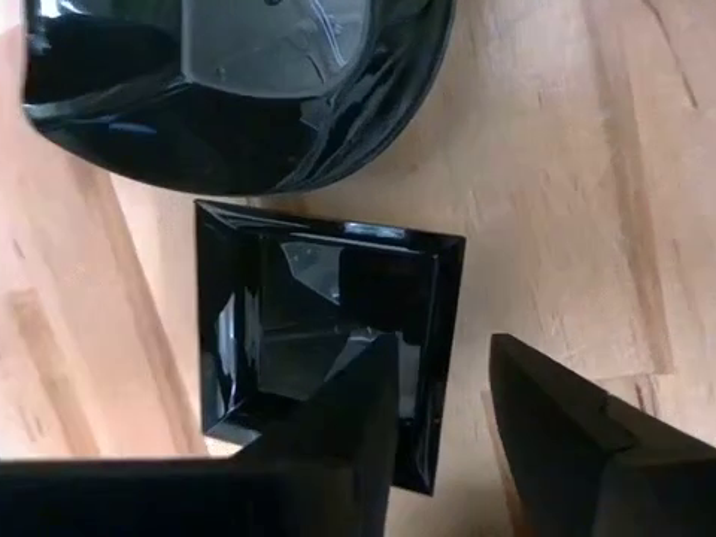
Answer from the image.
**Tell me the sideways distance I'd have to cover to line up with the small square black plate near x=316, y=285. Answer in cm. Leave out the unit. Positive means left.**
+3.2

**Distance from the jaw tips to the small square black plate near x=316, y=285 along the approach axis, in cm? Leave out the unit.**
1.5

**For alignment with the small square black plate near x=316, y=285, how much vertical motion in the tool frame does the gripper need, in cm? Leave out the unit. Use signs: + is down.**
-1.0

